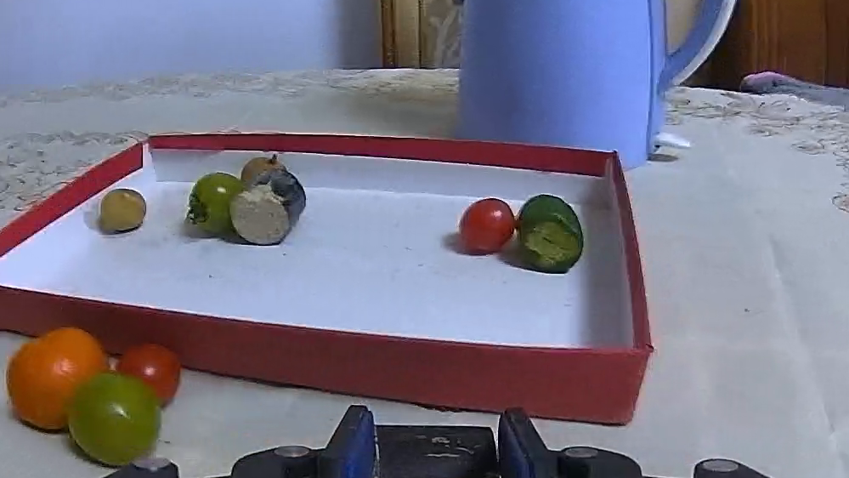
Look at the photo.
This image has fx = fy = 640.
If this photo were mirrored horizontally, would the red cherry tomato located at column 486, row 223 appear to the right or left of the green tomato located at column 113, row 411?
left
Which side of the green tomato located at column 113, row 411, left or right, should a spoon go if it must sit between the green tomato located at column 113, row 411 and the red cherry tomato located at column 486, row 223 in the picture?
right
